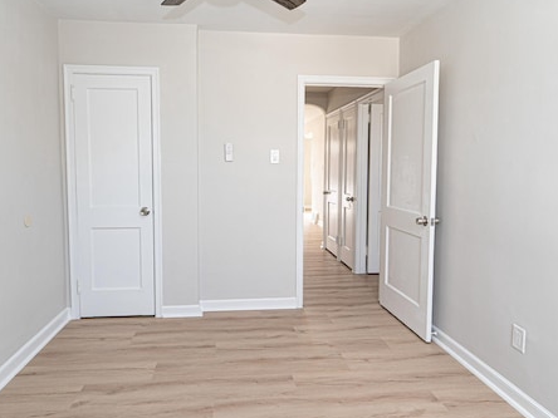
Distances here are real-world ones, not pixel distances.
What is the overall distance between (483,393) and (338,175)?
333cm

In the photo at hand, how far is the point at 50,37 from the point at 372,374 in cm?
337

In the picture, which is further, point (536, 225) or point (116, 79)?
point (116, 79)

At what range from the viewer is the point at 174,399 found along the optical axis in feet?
6.91

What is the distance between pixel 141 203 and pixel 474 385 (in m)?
2.68

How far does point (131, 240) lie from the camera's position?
122 inches

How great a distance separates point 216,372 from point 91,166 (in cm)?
191

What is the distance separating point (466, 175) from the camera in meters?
2.51

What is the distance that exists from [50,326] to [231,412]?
1703 mm

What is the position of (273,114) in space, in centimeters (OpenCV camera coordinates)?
(-6, -85, 325)

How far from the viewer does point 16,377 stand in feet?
7.42

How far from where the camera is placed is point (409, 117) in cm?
289

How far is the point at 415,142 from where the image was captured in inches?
111

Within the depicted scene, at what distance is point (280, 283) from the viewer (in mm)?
3436

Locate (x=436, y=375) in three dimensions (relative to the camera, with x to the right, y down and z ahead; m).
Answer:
(0.98, 1.04, 2.43)

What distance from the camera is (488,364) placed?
2.37 metres

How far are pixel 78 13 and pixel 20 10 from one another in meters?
0.46

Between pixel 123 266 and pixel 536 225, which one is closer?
pixel 536 225

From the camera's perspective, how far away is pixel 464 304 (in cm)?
259

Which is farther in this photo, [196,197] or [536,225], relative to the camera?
[196,197]

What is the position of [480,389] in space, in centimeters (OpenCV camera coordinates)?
(118, 106, 229)
